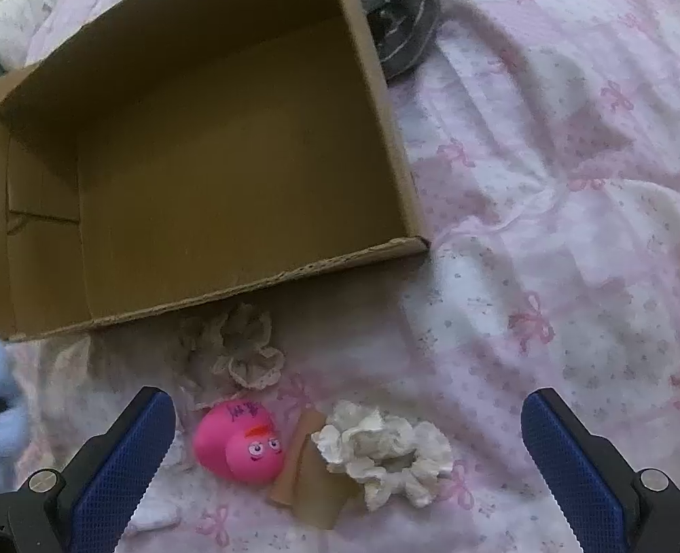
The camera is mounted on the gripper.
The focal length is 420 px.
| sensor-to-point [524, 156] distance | 235 mm. |
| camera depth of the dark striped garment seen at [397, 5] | 254 mm. |
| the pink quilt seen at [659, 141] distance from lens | 186 mm. |
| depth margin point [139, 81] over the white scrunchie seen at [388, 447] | 105 mm. |
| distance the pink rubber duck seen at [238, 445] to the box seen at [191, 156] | 201 mm. |
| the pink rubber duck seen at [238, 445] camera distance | 177 mm. |
